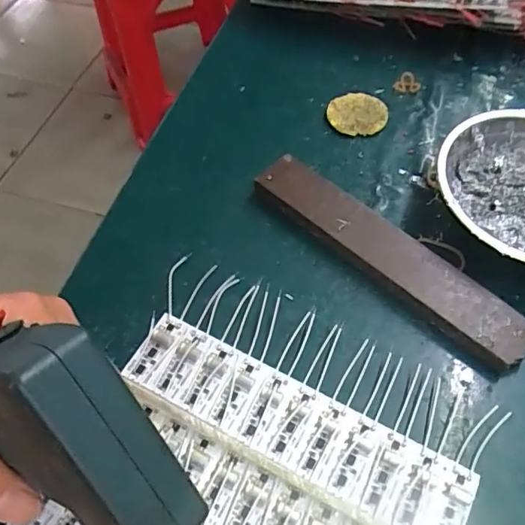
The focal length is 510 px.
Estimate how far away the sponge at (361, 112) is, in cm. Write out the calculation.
Edge pixels: (325, 114), (388, 114)
Actual size: about 5.0 cm
Size in pixels = 388 - 325 = 63 px
Distance from the camera = focal length * actual size / size in pixels = 510 * 5.0 / 63 = 40.5 cm
